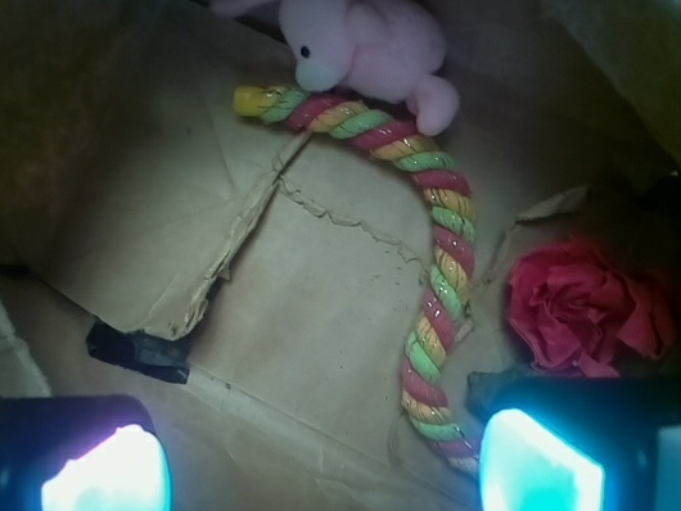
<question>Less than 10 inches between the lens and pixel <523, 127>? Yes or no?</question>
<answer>Yes.</answer>
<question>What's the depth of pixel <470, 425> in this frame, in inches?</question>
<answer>~7.1 inches.</answer>
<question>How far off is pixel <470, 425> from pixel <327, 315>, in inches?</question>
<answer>~3.0 inches.</answer>
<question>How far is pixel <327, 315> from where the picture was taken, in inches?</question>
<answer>~7.4 inches.</answer>
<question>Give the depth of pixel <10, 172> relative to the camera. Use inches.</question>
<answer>~6.4 inches.</answer>
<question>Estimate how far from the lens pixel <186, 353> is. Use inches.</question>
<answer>~7.2 inches.</answer>
